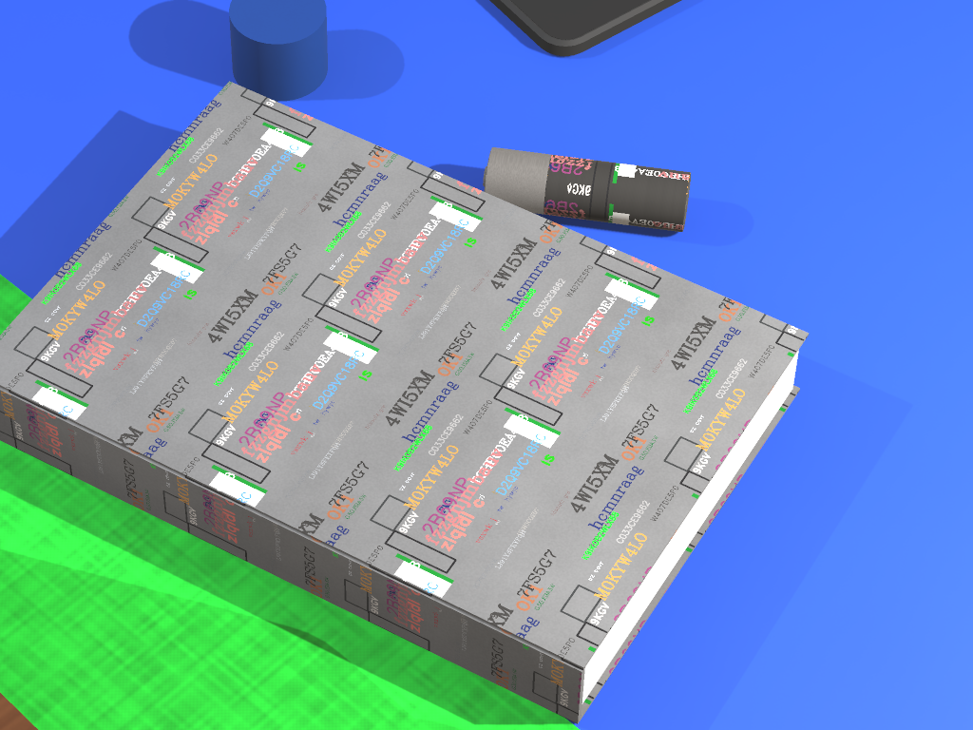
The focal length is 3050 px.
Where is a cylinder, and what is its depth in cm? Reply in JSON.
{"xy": [279, 47], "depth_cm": 108.0}
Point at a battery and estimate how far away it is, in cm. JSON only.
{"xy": [589, 188], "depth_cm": 105.1}
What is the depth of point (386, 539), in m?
0.937
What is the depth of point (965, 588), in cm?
96.8
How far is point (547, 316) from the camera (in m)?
0.997
